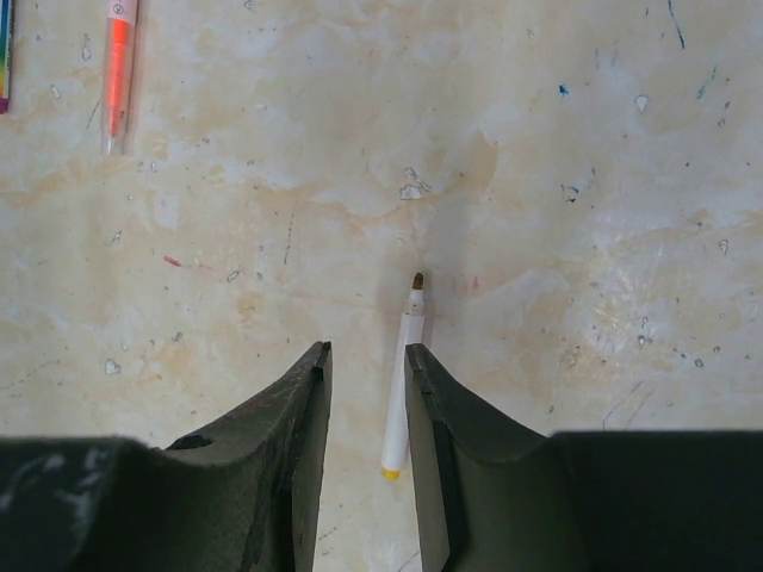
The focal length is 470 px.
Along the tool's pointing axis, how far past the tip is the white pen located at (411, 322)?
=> 2.8 cm forward.
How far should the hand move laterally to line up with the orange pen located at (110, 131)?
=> From here, 11.3 cm left.
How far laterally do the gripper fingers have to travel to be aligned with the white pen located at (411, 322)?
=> Maybe 1.6 cm right.
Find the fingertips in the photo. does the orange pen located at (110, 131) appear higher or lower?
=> The orange pen located at (110, 131) is higher in the photo.
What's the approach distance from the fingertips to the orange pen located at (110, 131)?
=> 10.1 cm or so.
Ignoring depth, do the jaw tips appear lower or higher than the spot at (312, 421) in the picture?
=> The jaw tips are higher in the picture.
